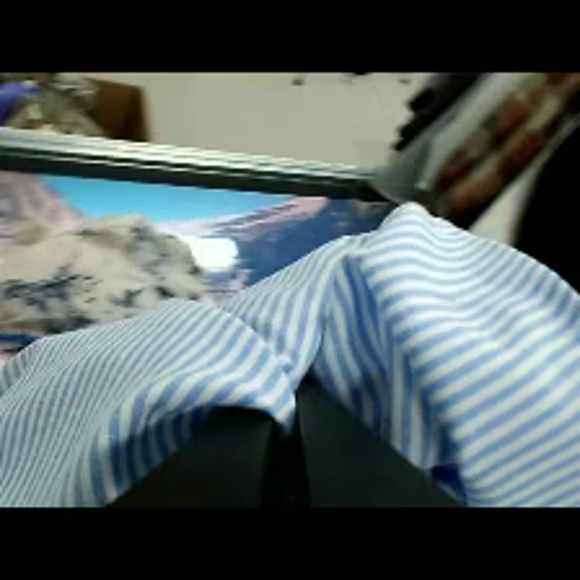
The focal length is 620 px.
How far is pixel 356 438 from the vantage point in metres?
0.128

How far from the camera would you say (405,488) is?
108mm

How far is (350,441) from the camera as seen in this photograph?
4.96 inches

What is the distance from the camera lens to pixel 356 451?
0.121 meters

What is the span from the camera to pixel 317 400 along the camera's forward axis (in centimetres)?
15.0
